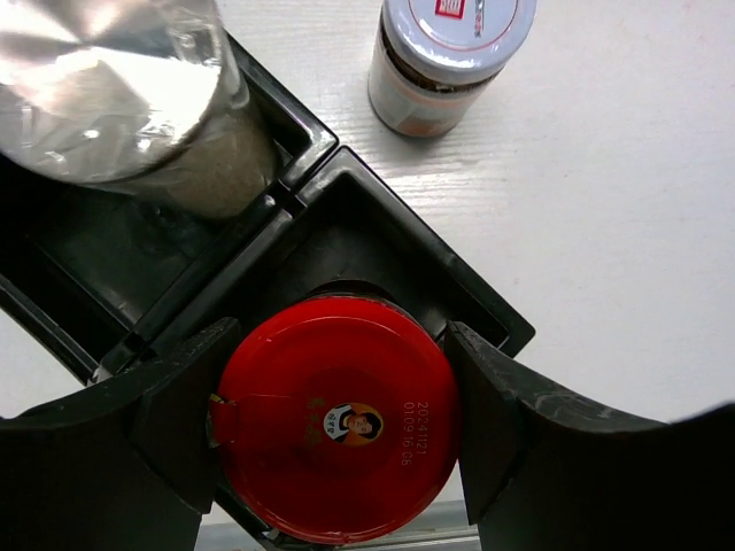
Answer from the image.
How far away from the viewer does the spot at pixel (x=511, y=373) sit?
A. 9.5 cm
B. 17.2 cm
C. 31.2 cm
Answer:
A.
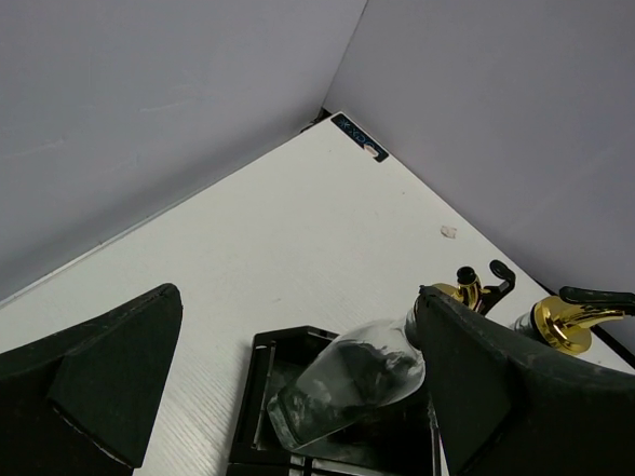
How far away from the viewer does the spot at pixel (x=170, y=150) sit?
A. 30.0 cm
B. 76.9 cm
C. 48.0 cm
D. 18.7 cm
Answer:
C.
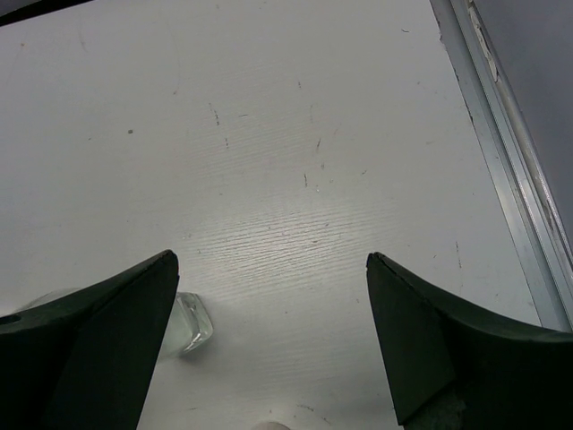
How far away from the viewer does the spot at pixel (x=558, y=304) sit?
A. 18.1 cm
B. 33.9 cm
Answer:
B.
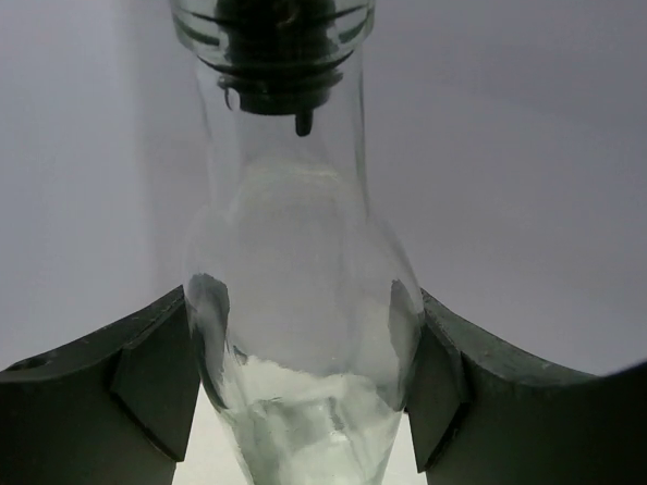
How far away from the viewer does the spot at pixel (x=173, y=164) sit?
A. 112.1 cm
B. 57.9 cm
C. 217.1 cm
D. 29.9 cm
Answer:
B.
